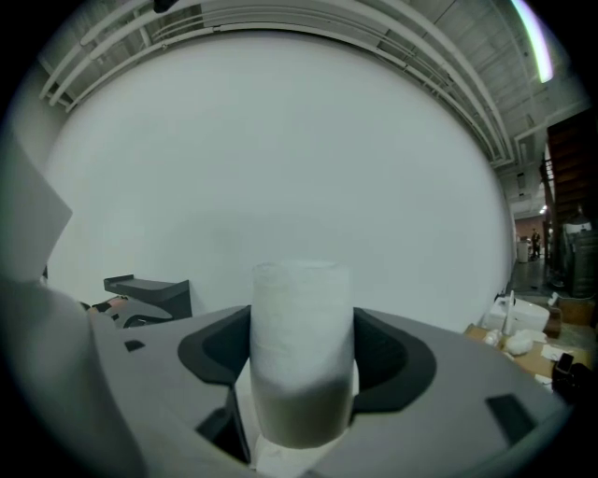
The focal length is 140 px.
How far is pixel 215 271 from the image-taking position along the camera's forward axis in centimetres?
23.7

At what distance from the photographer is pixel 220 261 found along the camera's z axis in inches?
9.40

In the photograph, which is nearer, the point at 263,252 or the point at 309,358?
the point at 309,358

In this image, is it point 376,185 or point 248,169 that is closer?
point 248,169

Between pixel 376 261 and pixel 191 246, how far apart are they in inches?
15.25

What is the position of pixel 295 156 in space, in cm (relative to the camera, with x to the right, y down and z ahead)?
(-1.1, -17.4, 27.6)

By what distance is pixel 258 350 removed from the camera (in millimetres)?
68

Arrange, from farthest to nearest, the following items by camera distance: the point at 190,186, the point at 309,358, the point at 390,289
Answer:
the point at 390,289 > the point at 190,186 > the point at 309,358

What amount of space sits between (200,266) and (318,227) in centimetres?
24.1

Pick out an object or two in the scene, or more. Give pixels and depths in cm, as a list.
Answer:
- full toilet paper roll [301,337]: 6.3 cm

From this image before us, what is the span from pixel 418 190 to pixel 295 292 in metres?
0.482

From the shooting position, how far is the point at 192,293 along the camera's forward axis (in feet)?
0.772

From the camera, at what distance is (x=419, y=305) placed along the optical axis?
31.7 cm

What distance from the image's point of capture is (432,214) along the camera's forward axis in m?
0.351

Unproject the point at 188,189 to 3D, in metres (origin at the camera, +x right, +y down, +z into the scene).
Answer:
(-0.229, -0.098, 0.234)

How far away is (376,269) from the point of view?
0.963 feet

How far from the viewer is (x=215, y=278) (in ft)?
0.777

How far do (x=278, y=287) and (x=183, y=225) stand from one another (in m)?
0.275
